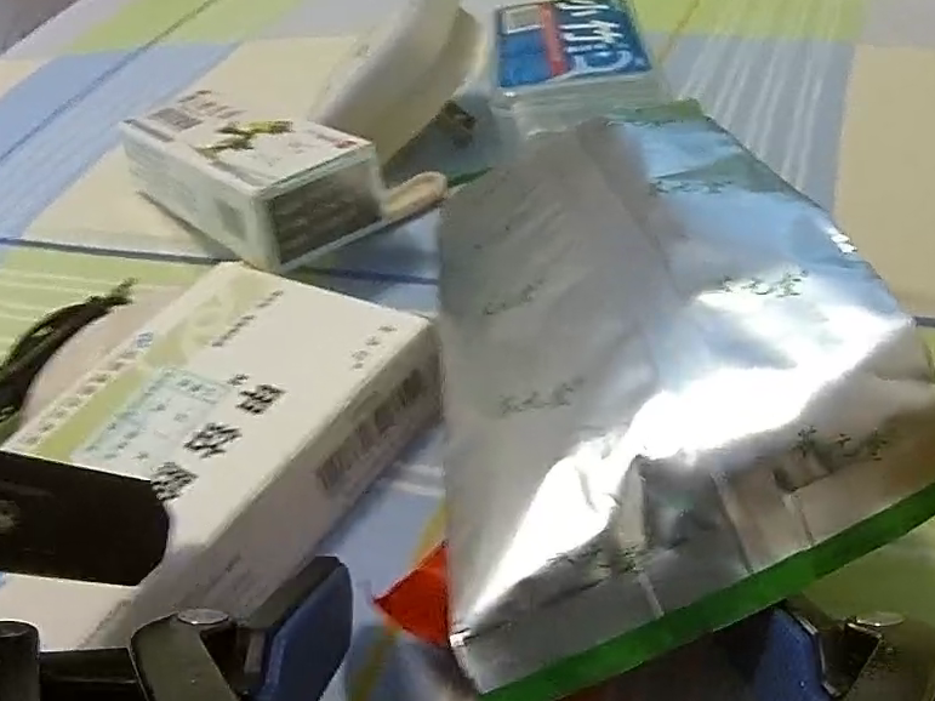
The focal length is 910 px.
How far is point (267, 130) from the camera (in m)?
0.262
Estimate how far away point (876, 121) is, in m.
0.292
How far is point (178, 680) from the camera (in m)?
0.080
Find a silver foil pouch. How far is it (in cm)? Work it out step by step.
Position in the image: (661, 394)
Edge pixels: (444, 456), (871, 267)
Apparent span = sqrt((871 - 444)^2 + (456 - 267)^2) = 467 px
Real span: about 7.1 cm
Depth = focal length * real span / apparent span = 910 * 7.1 / 467 = 13.8 cm
